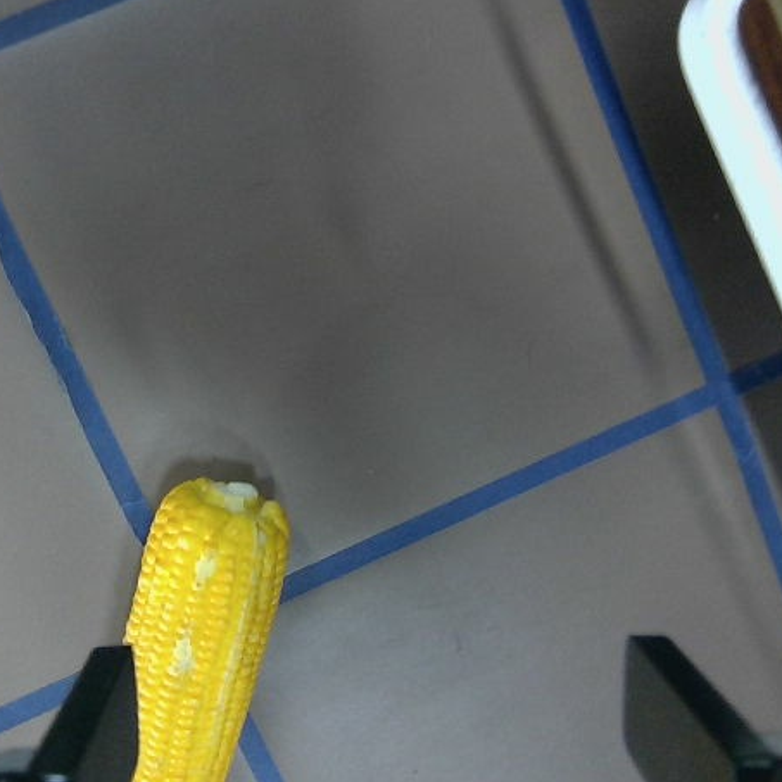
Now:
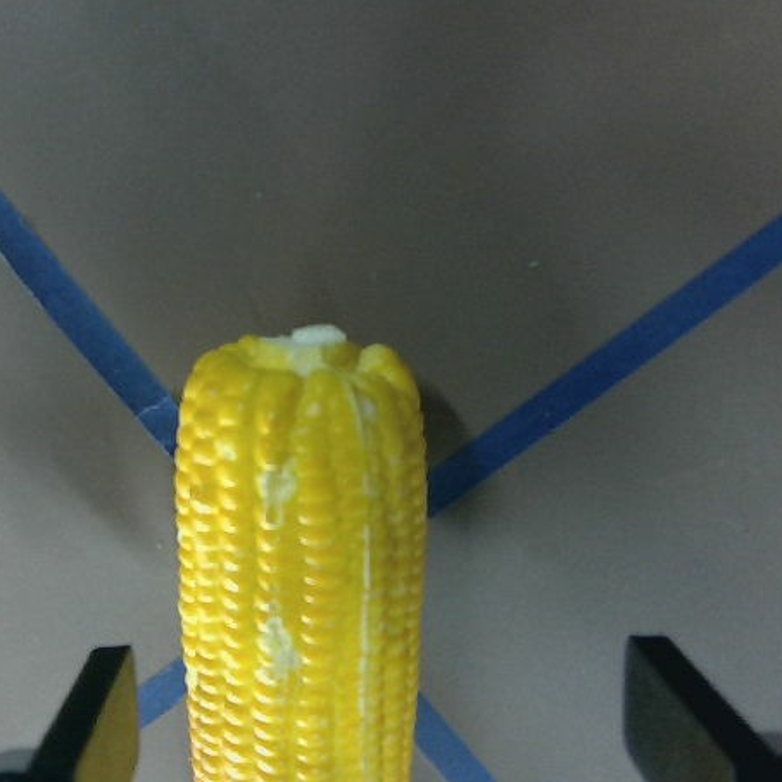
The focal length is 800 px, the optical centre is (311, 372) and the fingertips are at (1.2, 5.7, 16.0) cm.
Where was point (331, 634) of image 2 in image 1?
[213, 653]
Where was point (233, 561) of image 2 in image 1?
[171, 604]
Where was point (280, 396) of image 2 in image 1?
[218, 521]
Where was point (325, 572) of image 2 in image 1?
[218, 619]
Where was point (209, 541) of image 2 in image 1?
[159, 590]
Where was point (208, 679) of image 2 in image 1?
[137, 668]
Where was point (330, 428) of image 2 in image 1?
[239, 543]
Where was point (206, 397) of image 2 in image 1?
[177, 512]
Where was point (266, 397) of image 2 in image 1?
[211, 521]
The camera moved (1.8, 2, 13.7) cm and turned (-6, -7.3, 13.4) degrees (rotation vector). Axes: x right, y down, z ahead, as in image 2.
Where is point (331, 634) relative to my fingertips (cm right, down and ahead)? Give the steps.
In image 1: (213, 653)
Lens distortion: small
Without the rotation = (213, 653) rotated by (6, 7.3, -13.4) degrees = (372, 565)
Disparity in y = 565 - 634 = -69 px
Pixels from centre = 565 - 372 = 193 px
Depth = (focal length * move down - pixels from centre * move ahead) / disparity = (800 * 2 - 193 * 13.7) / (-69) = (1600 - 2644.1) / (-69) = -1044.1 / (-69) = 15.1 cm
Right of the camera = (x - centre x) * depth / focal length = (331 - 311) * 15.1 / 800 = 0.4 cm
Down from the camera = (y - centre y) * depth / focal length = (634 - 372) * 15.1 / 800 = 4.9 cm
From the fingertips = (right, down, depth) - fingertips = (0.4, 4.9, 15.1) - (1.2, 5.7, 16.0) = (-0.8, -0.8, -0.9) cm
Would closing now pinch that exact spot? yes
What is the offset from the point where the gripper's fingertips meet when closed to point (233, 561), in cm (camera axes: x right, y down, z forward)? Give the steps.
In image 1: (171, 604)
Lens distortion: small
Without the rotation = (171, 604) rotated by (6, 7.3, -13.4) degrees = (321, 528)
Disparity in x = 321 - 233 = 88 px
Pixels from centre = 321 - 311 = 10 px
Depth = (focal length * move right - pixels from centre * move ahead) / disparity = (800 * 1.8 - 10 * 13.7) / 88 = (1440 - 137) / 88 = 1303 / 88 = 14.8 cm
Right of the camera = (x - centre x) * depth / focal length = (233 - 311) * 14.8 / 800 = -1.4 cm
Down from the camera = (y - centre y) * depth / focal length = (561 - 372) * 14.8 / 800 = 3.5 cm
From the fingertips = (right, down, depth) - fingertips = (-1.4, 3.5, 14.8) - (1.2, 5.7, 16.0) = (-2.6, -2.2, -1.2) cm
Would closing now pinch that exact spot? no
